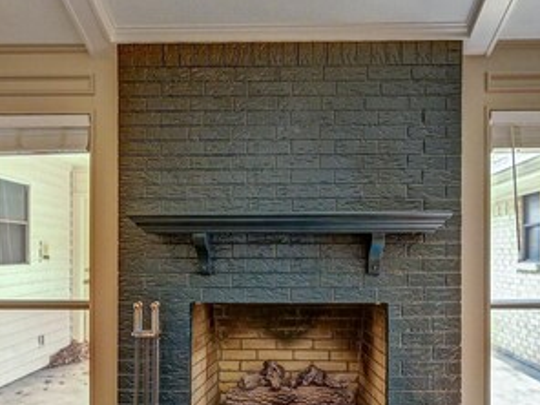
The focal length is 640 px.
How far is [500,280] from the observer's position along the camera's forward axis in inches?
139

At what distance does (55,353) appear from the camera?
338 centimetres

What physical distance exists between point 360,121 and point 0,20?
1880 mm

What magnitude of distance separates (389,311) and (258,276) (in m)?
0.69

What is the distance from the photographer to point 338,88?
10.8ft

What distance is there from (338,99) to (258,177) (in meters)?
0.57

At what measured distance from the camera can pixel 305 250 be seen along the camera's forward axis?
3.26m

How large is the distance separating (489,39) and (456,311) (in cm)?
137

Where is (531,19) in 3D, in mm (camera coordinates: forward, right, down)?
(3267, 1271, -894)

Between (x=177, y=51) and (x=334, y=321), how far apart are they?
5.74 feet

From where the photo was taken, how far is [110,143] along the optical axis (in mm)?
3325

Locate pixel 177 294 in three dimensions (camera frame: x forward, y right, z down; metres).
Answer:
(3.24, -0.48, 0.48)

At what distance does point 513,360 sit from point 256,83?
202cm

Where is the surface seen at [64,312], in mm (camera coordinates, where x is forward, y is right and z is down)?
(3382, -1122, 603)

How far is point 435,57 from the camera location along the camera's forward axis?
334cm

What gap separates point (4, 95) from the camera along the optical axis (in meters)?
3.34

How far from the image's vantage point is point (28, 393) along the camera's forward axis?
3.38m

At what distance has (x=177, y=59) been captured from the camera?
3291mm
